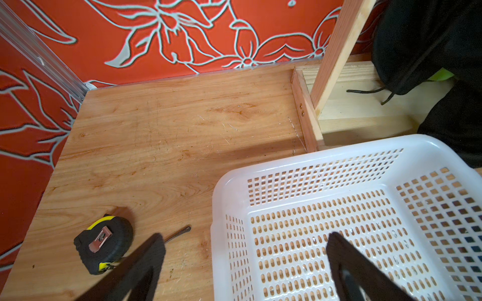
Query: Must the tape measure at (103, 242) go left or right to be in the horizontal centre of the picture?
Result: Right
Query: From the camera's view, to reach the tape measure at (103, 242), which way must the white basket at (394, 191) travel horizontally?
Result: Left
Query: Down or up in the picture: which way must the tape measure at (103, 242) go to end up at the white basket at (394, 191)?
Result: Up
